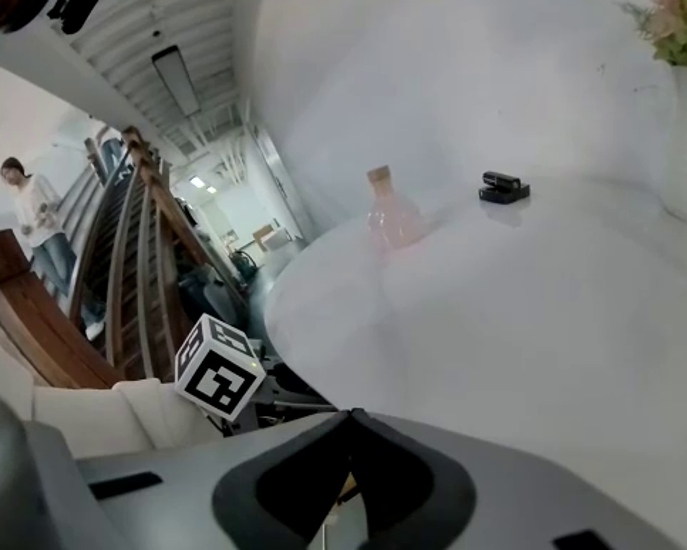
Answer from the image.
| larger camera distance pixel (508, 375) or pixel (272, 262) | pixel (272, 262) |
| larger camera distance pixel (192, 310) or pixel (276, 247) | pixel (276, 247) |
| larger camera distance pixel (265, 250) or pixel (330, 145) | pixel (265, 250) |
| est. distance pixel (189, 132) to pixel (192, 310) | 2.7 m |
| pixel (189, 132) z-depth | 2.5 m |
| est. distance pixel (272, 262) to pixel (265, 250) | 0.5 m |
